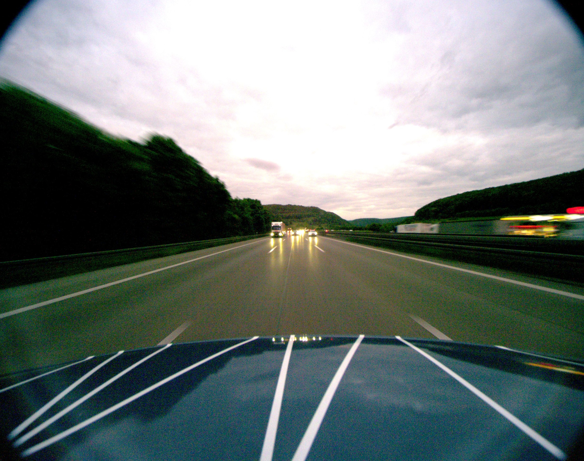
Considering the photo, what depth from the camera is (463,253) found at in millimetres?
8875

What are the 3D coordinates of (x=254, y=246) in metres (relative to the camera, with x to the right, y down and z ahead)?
(-4.01, 1.48, 21.52)

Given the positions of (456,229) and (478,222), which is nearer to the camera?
(478,222)

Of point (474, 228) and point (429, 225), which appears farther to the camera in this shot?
point (429, 225)

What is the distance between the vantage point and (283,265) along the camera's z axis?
9.70 m

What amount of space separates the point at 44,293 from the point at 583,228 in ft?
144

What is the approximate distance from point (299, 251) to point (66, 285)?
38.2 feet

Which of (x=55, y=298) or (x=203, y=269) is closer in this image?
(x=55, y=298)

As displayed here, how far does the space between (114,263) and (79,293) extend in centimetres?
825

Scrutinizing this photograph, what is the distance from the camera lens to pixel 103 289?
633cm

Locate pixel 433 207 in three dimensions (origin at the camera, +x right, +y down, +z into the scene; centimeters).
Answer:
(3149, -569, 4607)

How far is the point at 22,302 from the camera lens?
523 cm

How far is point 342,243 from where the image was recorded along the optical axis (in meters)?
22.5

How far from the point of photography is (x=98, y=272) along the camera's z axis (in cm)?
907

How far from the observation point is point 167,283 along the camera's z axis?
6.92 m

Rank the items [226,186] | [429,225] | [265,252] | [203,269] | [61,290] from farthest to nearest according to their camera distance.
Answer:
[429,225] > [226,186] > [265,252] > [203,269] > [61,290]

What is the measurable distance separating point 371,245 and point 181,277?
1660cm

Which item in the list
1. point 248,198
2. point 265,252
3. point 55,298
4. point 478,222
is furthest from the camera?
point 248,198

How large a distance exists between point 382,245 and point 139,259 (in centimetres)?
1755

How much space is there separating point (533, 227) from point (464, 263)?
90129mm

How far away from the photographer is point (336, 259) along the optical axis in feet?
36.4

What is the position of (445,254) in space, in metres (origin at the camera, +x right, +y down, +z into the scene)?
(8.42, 1.20, 11.36)

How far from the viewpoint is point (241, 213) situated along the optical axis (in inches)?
2079
